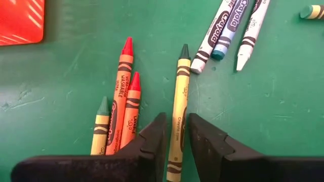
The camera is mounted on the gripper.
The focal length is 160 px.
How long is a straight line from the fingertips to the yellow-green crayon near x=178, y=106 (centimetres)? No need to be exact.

1

